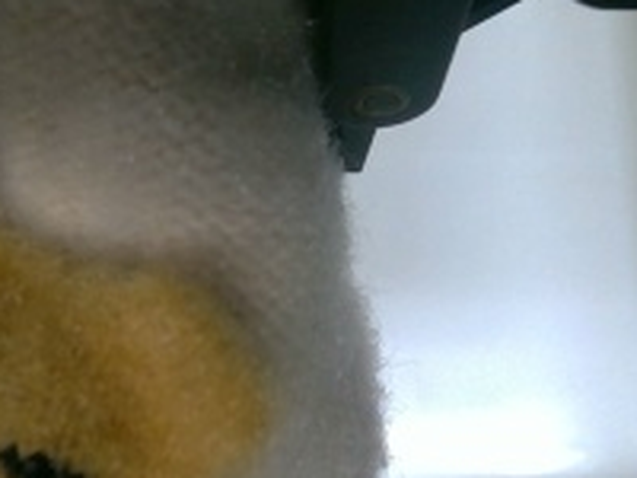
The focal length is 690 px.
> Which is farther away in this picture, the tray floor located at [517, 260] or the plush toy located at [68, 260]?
Looks like the tray floor.
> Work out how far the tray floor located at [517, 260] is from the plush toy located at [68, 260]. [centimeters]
My estimate is 23.2 centimeters.
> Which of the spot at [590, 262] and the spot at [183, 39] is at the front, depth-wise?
It's the spot at [183, 39].
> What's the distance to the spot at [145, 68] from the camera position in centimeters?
That's 6.1 centimeters.
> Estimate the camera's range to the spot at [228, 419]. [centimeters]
I'd estimate 6.4 centimeters.
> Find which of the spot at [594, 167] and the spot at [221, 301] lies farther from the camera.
The spot at [594, 167], it's more distant.
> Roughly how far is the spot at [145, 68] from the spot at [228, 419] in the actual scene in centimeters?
Around 3.3 centimeters, point to point.
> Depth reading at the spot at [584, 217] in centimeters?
That's 27.1 centimeters.
